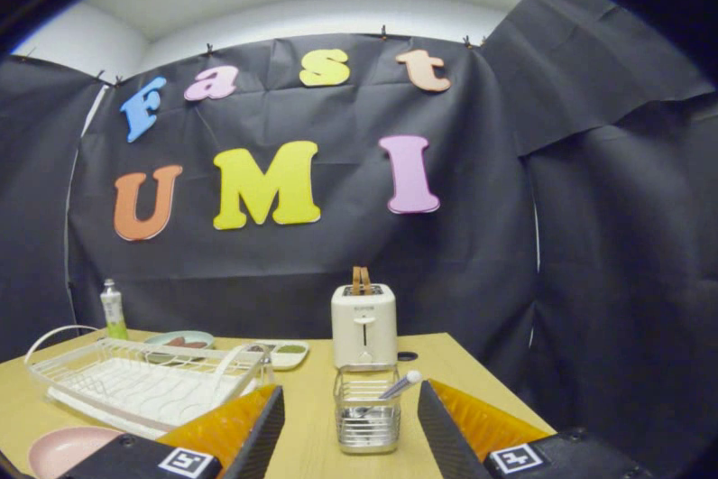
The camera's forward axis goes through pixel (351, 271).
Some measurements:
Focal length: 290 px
### From the gripper camera's point of view, where exactly is the white toaster? Please answer with x, y, z in cm using the axes x right, y down, z forward.
(2.5, 12.7, 51.7)

